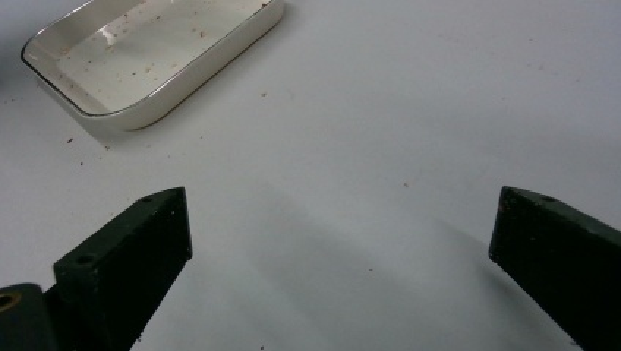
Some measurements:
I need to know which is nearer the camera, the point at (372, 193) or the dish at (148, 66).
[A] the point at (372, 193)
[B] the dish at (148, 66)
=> A
